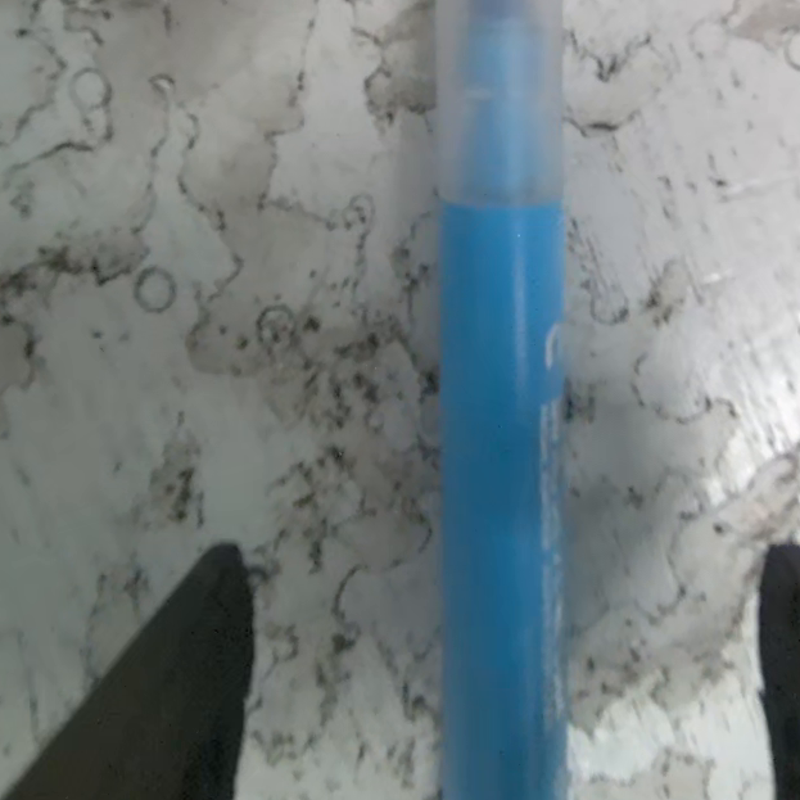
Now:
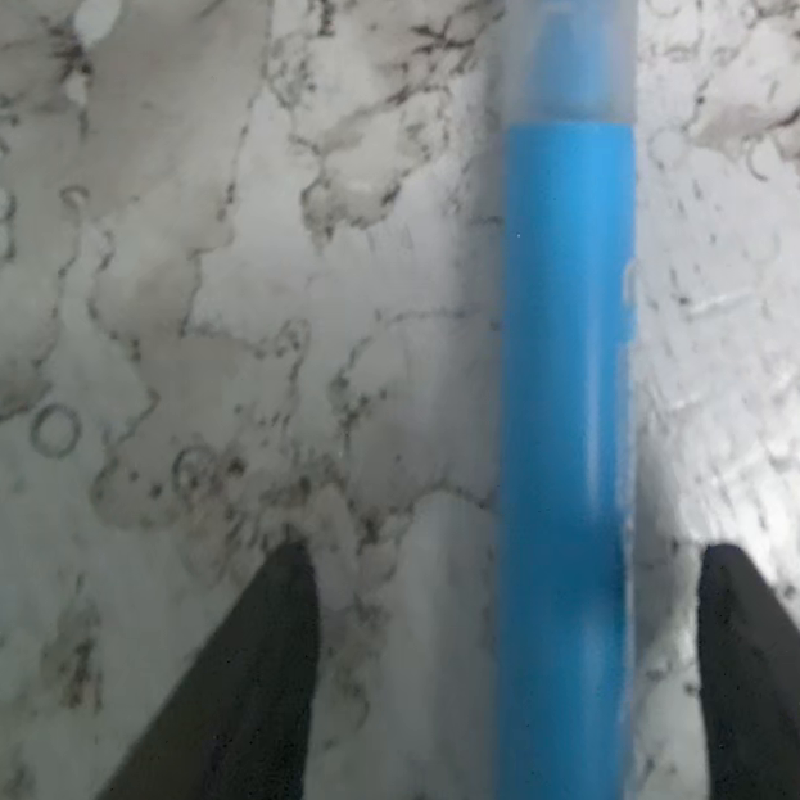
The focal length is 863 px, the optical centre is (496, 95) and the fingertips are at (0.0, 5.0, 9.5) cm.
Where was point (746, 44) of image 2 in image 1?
out of view
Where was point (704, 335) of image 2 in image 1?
[738, 215]
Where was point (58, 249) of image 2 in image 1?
[150, 131]
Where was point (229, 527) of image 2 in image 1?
[306, 375]
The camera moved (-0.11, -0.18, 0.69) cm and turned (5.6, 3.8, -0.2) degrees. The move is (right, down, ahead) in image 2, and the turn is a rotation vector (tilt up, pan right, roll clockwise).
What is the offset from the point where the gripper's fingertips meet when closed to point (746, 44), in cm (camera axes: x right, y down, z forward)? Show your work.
In image 1: out of view, so can't triangulate
Estimated depth ≈ 10.7 cm
Right of the camera = (x - centre x) * depth / focal length = (746 - 496) * 10.7 / 863 = 3.1 cm
Down from the camera = (y - centre y) * depth / focal length = (44 - 95) * 10.7 / 863 = -0.6 cm
Offset = (right, down, depth) - fingertips = (3.1, -0.6, 10.7) - (0.0, 5.0, 9.5) = (3.1, -5.6, 1.2) cm
If I closed now, would that point be between the fingertips? no
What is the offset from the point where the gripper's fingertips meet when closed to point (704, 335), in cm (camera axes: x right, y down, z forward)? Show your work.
In image 1: (738, 215)
Lens distortion: small, but non-square pixels can throw off triangulation
Estimated depth ≈ 10.4 cm
Right of the camera ≈ 2.5 cm
Down from the camera ≈ 2.7 cm
Offset = (right, down, depth) - fingertips = (2.5, 2.7, 10.4) - (0.0, 5.0, 9.5) = (2.5, -2.3, 0.9) cm
If I closed now, would that point be between the fingertips? no
